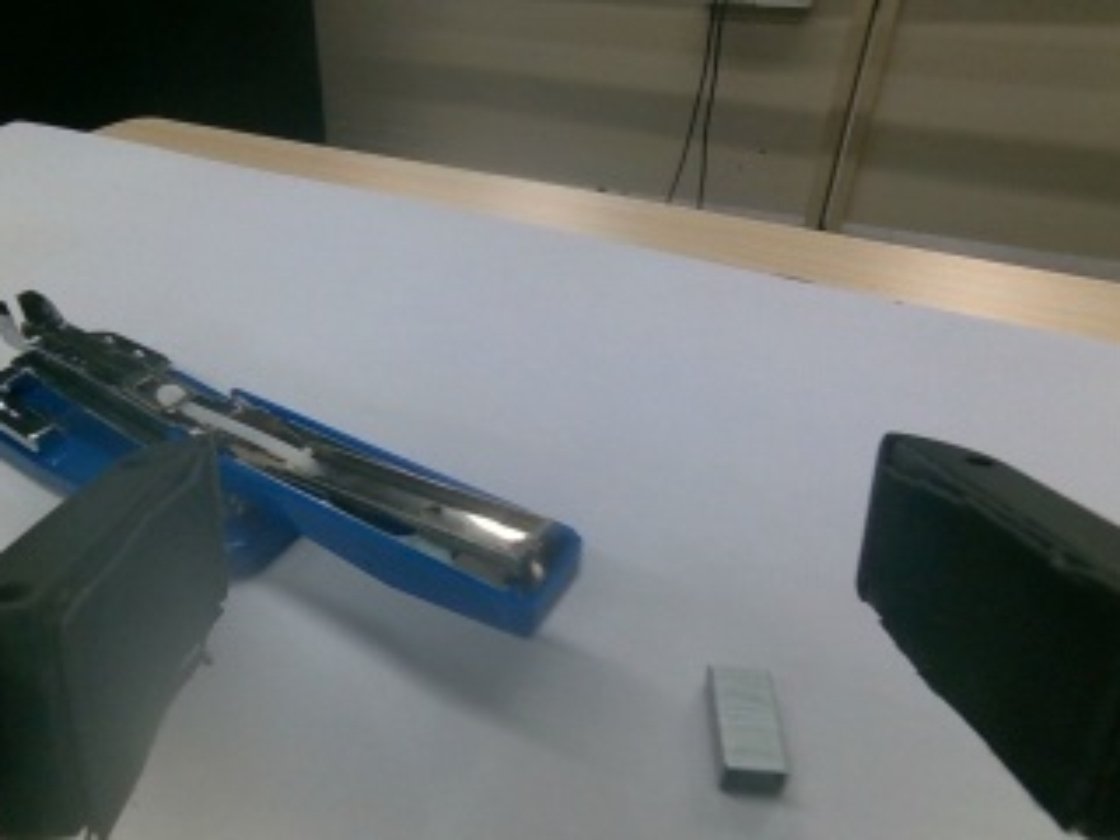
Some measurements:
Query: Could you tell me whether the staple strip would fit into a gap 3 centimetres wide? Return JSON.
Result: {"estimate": true}
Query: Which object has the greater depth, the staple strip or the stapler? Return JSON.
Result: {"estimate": "stapler"}
